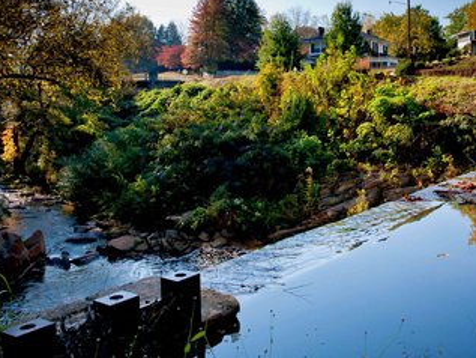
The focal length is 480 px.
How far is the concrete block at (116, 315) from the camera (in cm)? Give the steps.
Endpoints: (93, 312), (140, 312)
Actual span ≈ 26.6 cm
Span in pixels = 140 - 93 = 47 px
Depth = focal length × actual span / span in pixels = 480 × 26.6 / 47 = 271.7 cm
